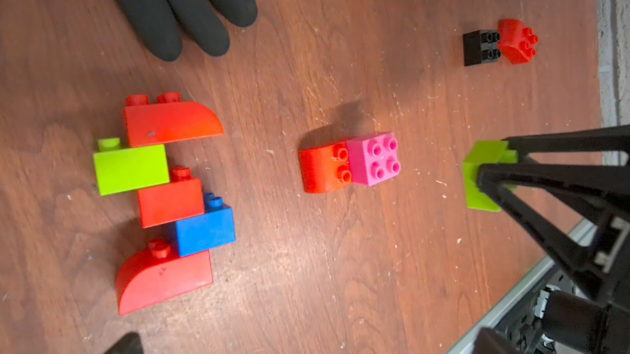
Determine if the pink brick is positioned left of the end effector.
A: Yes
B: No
B: No
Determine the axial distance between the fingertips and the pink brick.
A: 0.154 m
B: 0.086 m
A: 0.154 m
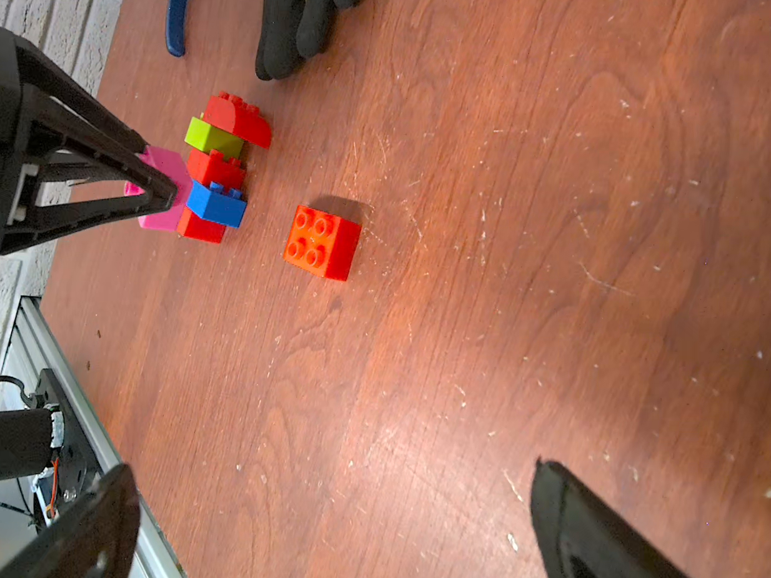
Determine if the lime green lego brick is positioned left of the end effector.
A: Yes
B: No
A: Yes
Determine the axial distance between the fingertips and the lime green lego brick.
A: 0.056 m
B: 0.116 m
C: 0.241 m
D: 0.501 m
C: 0.241 m
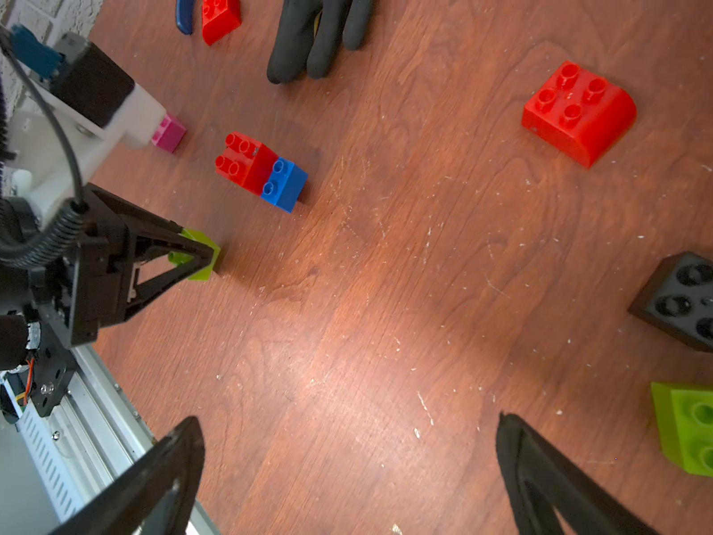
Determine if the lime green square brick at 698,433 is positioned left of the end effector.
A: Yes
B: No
B: No
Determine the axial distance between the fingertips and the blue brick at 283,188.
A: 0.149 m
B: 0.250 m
A: 0.149 m
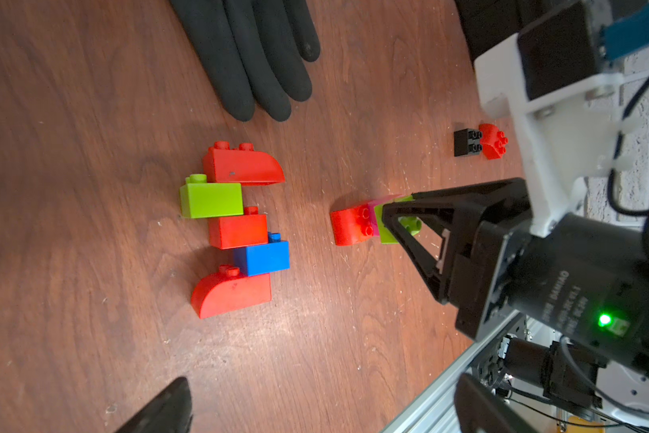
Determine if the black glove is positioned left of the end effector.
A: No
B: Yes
B: Yes
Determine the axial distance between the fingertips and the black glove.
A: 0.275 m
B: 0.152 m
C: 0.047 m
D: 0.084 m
B: 0.152 m
